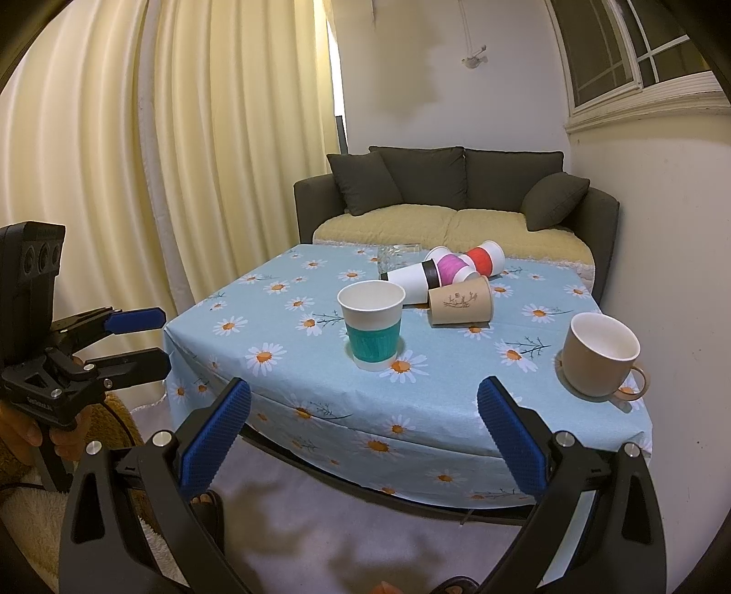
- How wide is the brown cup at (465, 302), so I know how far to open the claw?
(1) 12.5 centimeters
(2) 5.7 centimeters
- (2) 5.7 centimeters
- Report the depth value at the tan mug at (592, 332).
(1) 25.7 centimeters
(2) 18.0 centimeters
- (1) 25.7 centimeters
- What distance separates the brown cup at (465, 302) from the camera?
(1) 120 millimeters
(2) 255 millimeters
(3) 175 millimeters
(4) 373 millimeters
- (4) 373 millimeters
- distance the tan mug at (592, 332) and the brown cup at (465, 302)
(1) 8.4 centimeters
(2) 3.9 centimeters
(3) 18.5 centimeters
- (3) 18.5 centimeters
